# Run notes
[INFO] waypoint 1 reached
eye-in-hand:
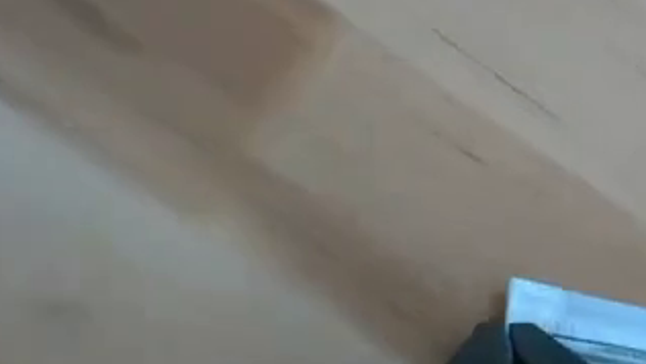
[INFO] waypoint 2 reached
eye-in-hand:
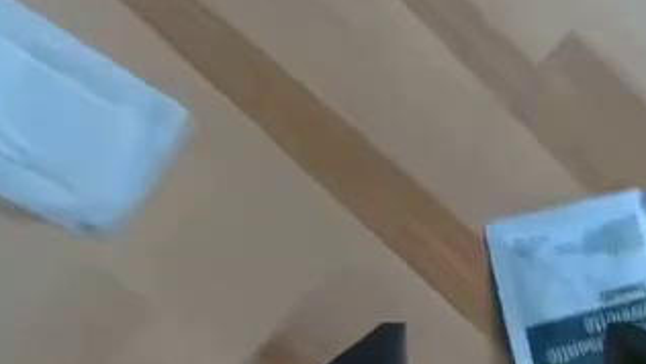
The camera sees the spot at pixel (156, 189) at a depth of 6.0 inches.
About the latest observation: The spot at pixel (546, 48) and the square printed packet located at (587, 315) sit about 2.7 inches from each other.
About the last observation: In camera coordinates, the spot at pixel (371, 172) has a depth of 6.2 inches.
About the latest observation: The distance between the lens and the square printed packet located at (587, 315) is 6.2 inches.
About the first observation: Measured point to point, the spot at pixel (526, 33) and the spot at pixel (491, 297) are 1.9 inches apart.
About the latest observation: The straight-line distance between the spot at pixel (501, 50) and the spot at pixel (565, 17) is 0.8 inches.
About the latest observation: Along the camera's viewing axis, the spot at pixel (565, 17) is 6.4 inches out.
